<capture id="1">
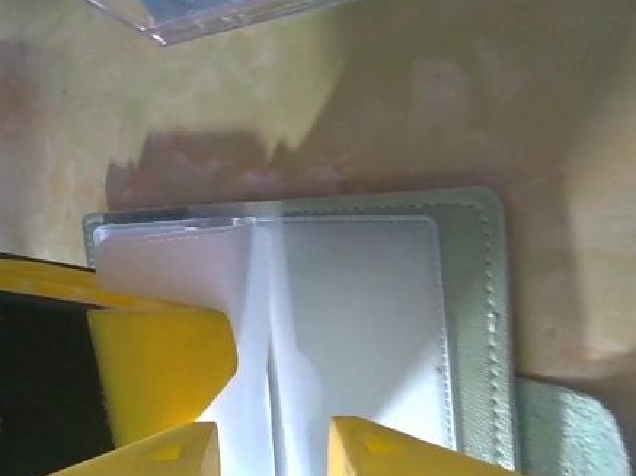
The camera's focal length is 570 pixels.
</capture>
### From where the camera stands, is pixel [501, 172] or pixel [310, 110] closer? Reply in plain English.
Pretty sure it's pixel [501, 172].

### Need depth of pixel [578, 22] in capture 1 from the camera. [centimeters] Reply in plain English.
I'd say 10.9 centimeters.

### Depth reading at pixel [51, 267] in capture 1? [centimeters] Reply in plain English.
It's about 14.5 centimeters away.

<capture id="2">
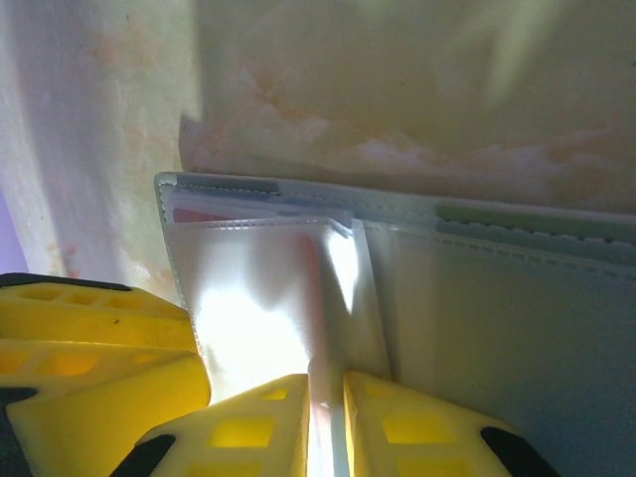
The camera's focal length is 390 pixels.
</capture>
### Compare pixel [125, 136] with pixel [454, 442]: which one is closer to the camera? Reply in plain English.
Pixel [454, 442].

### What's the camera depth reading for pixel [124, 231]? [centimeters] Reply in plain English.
Depth: 18.8 centimeters.

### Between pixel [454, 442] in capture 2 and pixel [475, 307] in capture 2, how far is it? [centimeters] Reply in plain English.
Around 2.1 centimeters.

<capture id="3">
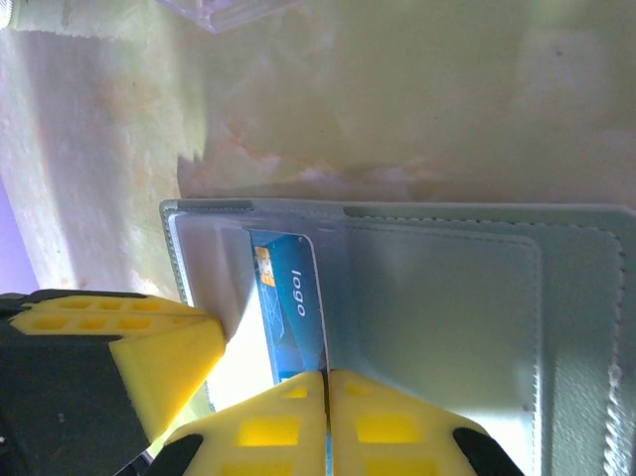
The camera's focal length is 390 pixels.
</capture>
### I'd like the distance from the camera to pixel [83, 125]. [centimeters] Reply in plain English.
Pixel [83, 125] sits about 21.9 centimeters away.

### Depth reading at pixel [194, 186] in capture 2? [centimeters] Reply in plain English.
It's about 11.9 centimeters away.

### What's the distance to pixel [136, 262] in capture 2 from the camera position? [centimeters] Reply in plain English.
Roughly 18.8 centimeters.

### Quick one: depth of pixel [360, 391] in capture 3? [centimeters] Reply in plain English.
Pixel [360, 391] in capture 3 sits about 7.9 centimeters away.

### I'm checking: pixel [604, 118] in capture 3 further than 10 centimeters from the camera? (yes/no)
No

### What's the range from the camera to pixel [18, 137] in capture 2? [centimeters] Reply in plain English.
Roughly 29.9 centimeters from the viewpoint.

